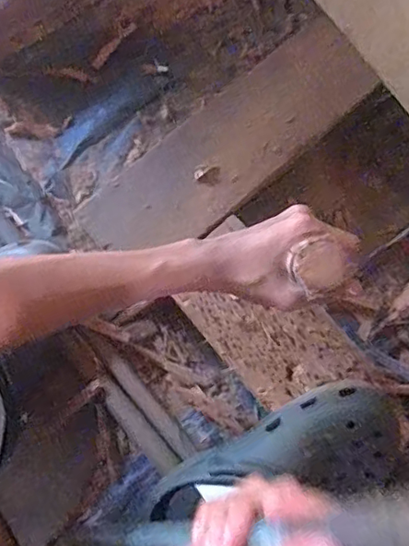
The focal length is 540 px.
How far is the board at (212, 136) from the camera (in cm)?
64.6
